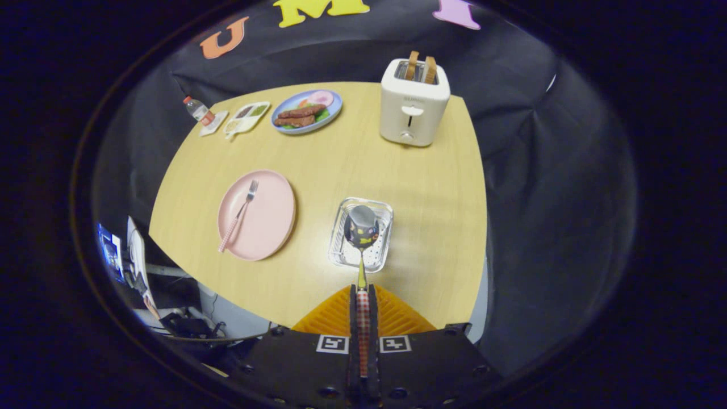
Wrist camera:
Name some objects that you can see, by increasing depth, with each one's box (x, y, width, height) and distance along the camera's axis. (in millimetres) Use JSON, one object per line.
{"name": "white toaster", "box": [380, 59, 70, 88], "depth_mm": 274}
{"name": "pink plate", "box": [218, 170, 77, 91], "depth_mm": 336}
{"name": "sausage", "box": [274, 115, 41, 13], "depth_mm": 385}
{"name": "sausage", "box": [278, 104, 49, 15], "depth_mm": 395}
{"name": "blue plate", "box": [271, 89, 71, 46], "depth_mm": 426}

